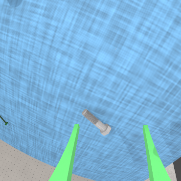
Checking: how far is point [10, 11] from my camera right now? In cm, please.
16.7
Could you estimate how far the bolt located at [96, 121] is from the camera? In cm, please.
22.3
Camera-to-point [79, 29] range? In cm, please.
16.6
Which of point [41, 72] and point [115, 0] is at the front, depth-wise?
point [115, 0]
